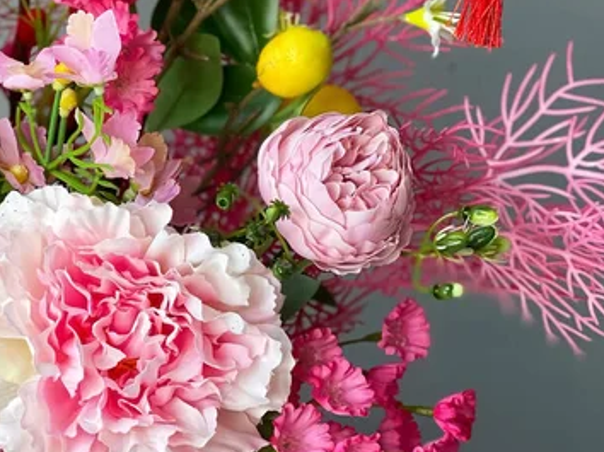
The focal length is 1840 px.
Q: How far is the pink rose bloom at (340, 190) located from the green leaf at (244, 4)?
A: 4.1 inches
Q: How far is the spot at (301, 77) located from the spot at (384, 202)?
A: 2.1 inches
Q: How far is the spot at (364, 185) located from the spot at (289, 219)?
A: 1.0 inches
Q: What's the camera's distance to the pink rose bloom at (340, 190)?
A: 21.4 inches
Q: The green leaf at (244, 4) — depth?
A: 24.7 inches
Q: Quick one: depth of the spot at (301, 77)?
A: 22.8 inches
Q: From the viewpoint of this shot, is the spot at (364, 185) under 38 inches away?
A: Yes
